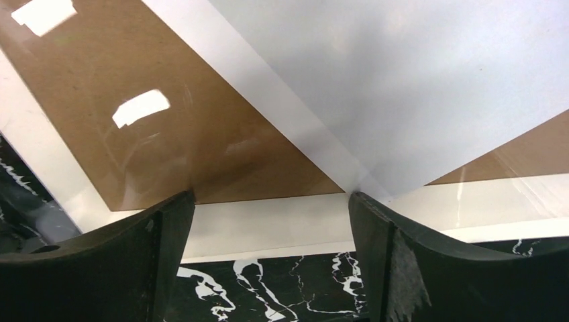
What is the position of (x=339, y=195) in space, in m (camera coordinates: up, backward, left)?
(-0.016, -0.151, -0.028)

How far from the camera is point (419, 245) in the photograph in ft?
0.254

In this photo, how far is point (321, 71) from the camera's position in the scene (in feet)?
0.366

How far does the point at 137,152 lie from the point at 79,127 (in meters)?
0.026

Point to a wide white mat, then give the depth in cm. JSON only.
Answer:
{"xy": [288, 231], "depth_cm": 16.8}

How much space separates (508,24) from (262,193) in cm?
12.2

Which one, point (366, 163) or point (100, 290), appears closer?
point (100, 290)

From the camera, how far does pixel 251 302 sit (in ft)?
0.722

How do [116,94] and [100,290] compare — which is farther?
[116,94]

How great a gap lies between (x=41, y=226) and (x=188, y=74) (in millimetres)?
137

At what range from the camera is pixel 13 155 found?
13.6 cm

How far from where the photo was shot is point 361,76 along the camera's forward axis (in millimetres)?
113

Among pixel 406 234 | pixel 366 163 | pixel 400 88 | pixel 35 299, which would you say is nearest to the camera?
pixel 35 299

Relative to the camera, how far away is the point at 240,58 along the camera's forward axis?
0.356 ft

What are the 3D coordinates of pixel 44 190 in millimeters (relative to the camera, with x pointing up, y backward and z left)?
(-14, -150, 125)

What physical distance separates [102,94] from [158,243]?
64mm

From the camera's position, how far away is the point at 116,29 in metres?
0.102

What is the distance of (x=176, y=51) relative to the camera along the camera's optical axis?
107 millimetres
